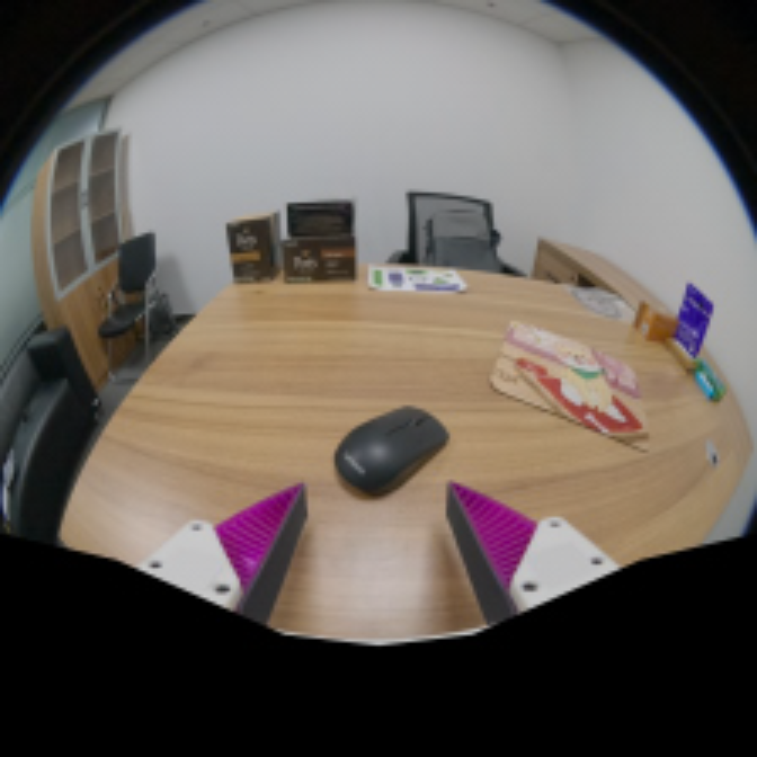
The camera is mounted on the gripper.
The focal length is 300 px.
Measured across, the mouse comes to 5.7 centimeters.
The mouse is at a depth of 22.9 centimeters.
